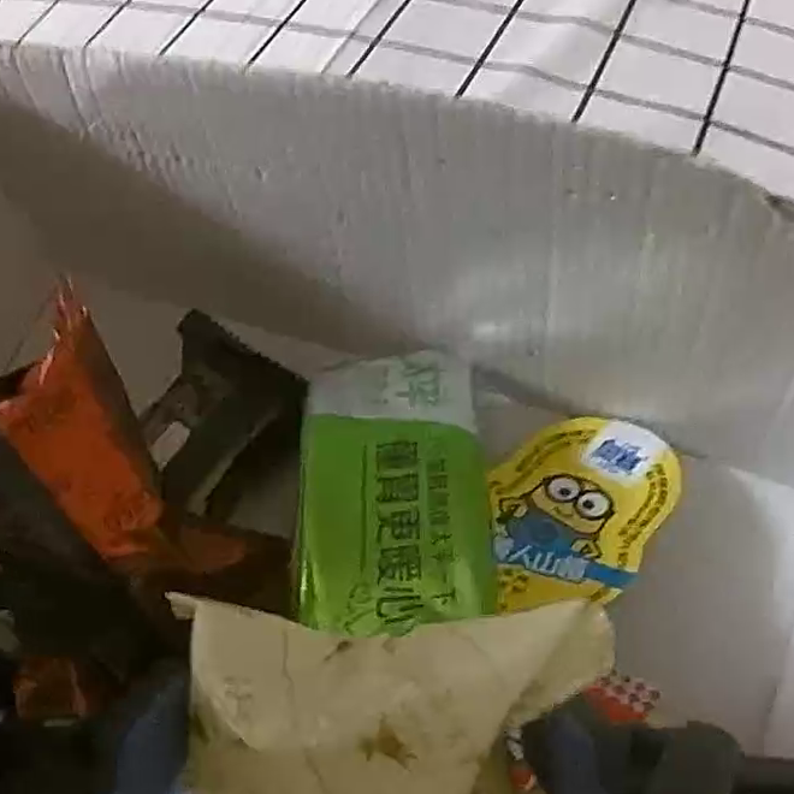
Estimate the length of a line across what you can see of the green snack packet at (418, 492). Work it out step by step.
Actual size ≈ 4.5 cm
Opposite edges: (298, 498), (488, 490)
Size in the image = sqrt((488 - 298)^2 + (498 - 490)^2) = 190 px
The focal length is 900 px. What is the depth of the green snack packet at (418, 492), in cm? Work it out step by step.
Depth = focal length * actual size / size in the image = 900 * 4.5 / 190 = 21.3 cm
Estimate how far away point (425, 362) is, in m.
0.245
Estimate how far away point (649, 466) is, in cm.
23.2
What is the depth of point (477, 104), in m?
0.173
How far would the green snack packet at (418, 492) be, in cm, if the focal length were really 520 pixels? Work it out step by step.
Depth = focal length * actual size / size in the image = 520 * 4.5 / 190 = 12.3 cm
